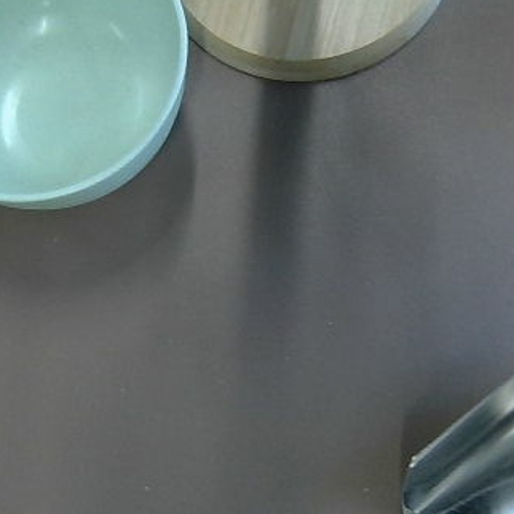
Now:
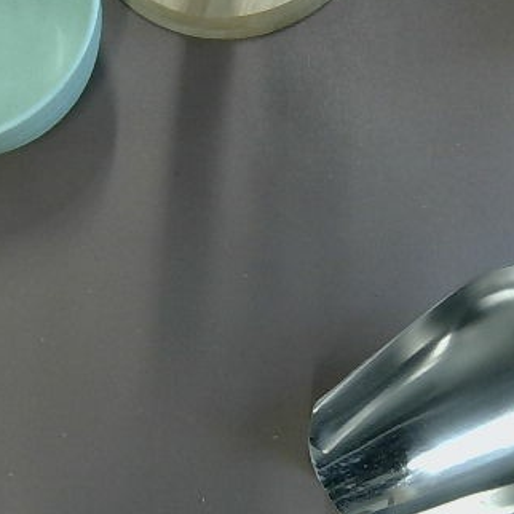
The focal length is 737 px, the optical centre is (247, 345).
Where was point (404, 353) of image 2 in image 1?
[502, 408]
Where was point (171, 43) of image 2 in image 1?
[248, 86]
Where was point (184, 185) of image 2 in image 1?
[265, 231]
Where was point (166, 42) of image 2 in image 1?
[243, 85]
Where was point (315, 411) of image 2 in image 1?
[410, 466]
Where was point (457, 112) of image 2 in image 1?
out of view
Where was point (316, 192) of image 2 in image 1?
[401, 237]
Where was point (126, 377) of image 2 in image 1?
[210, 428]
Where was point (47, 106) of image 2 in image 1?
[132, 157]
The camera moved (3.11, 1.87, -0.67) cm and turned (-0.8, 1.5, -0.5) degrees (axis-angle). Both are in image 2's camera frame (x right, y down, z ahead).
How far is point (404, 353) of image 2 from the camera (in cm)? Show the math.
Match in image 1: (502, 408)
Lens distortion: small
Without the rotation = (502, 408) rotated by (0.8, -1.5, 0.5) degrees = (480, 399)
Disparity in x = 480 - 404 = 76 px
Pixels from centre = 480 - 247 = 233 px
Depth = (focal length × move right - pixels from centre × move ahead) / disparity = (737 × 3.11 - 233 × (-0.67)) / 76 = (2292.07 - (-156.11)) / 76 = 2448.18 / 76 = 32.2 cm
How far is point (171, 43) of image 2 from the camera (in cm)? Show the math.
Match in image 1: (248, 86)
Lens distortion: small
Without the rotation = (248, 86) rotated by (0.8, -1.5, 0.5) degrees = (231, 74)
Disparity in x = 231 - 171 = 60 px
Pixels from centre = 231 - 247 = -16 px
Depth = (focal length × move right - pixels from centre × move ahead) / disparity = (737 × 3.11 - (-16) × (-0.67)) / 60 = (2292.07 - 10.72) / 60 = 2281.35 / 60 = 38.0 cm
